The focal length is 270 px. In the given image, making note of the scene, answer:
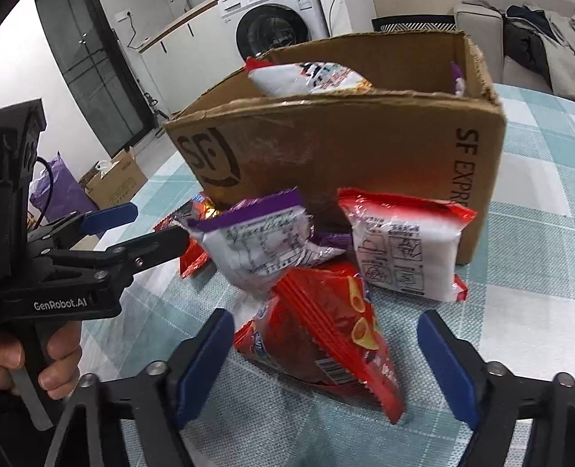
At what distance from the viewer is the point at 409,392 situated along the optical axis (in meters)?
0.116

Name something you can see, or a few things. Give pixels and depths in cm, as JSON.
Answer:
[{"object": "red chip bag", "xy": [335, 335], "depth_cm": 9.1}]

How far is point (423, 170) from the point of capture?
0.363 ft

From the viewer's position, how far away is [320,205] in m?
0.169

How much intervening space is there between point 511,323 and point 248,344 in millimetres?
157

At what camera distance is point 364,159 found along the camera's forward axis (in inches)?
4.89

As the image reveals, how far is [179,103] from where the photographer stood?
7.958ft

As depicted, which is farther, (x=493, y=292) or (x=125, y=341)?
(x=125, y=341)

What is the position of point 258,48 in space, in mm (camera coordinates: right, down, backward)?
(-240, -1261, -1546)

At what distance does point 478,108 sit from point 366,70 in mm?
199

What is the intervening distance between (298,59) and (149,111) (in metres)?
2.922

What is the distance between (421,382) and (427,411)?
18mm

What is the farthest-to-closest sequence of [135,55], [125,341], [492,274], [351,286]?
[135,55], [125,341], [492,274], [351,286]

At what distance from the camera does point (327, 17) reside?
1.074 m

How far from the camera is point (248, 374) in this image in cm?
15.7

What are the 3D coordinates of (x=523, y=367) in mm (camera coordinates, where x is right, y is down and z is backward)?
(129, 75, -94)

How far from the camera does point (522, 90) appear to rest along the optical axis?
0.904 ft

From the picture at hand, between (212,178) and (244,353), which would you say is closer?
(244,353)
